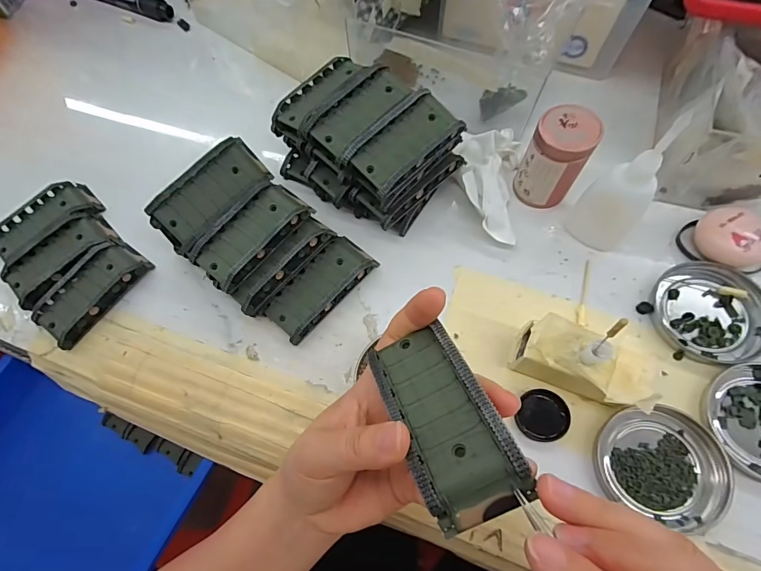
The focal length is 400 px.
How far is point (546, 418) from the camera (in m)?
0.277
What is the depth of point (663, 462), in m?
0.255
